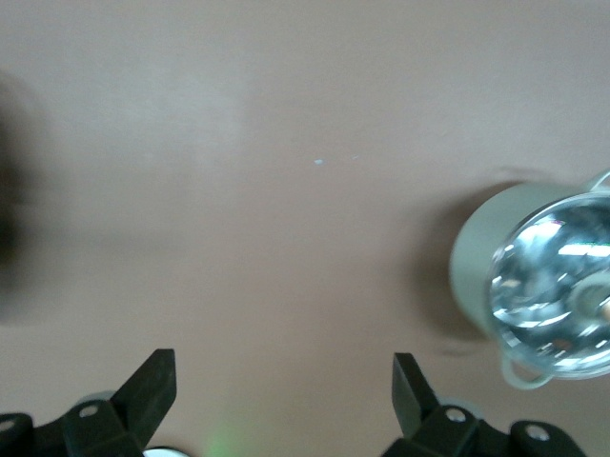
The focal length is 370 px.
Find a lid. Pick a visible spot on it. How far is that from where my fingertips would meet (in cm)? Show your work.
Where the fingertips would meet: at (284, 372), depth ≈ 16.4 cm
Lid: at (549, 280), depth ≈ 52.5 cm
Ahead = object depth - fingertip depth = 52.5 - 16.4 = 36.1 cm
Right of the fingertips ≈ 35.6 cm
Down from the fingertips ≈ 0.6 cm
Distance = sqrt(ahead^2 + right^2 + down^2) = sqrt(36.1^2 + 35.6^2 + 0.6^2) = 50.7 cm
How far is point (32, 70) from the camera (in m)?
0.54
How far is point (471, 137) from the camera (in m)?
0.55
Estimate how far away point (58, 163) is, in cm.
56.3
